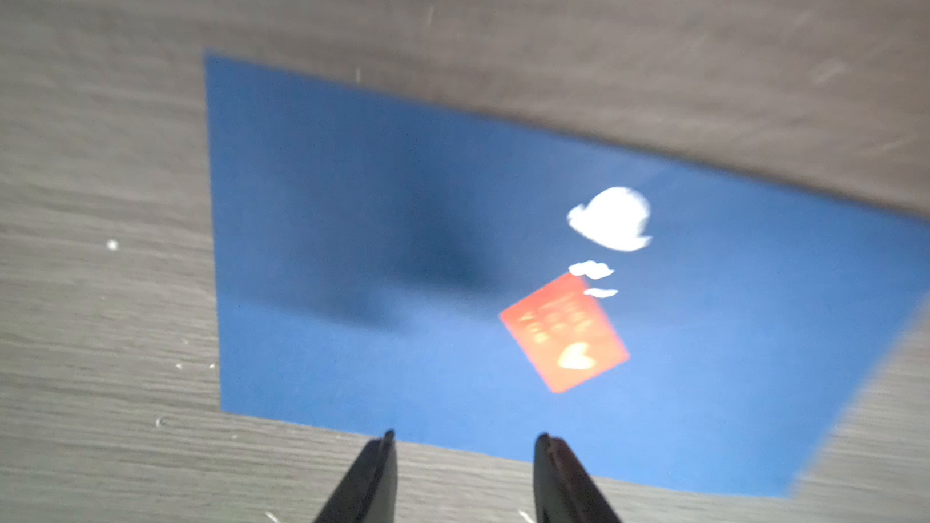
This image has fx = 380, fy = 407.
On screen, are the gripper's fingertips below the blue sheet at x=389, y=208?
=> Yes.
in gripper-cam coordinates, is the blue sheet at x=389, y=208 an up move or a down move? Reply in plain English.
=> Should be up.
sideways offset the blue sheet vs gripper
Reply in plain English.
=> Roughly 1.9cm left.
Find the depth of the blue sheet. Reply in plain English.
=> It's roughly 10.8cm from the lens.
